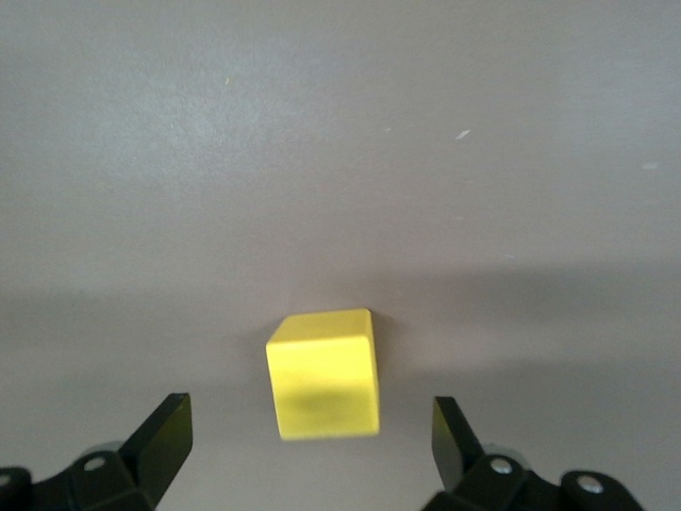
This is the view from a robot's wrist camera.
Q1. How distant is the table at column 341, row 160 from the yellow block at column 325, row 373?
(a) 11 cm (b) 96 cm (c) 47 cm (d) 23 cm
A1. a

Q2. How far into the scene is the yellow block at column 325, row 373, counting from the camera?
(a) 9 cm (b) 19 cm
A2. b

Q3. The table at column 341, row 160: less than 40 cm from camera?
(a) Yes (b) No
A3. a

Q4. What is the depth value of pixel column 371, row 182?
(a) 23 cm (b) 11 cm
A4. a

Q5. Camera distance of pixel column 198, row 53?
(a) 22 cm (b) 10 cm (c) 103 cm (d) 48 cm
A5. a

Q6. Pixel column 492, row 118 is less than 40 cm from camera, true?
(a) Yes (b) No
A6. a

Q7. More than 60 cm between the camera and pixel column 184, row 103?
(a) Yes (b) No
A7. b

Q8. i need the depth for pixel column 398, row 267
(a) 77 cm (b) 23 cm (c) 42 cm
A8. b

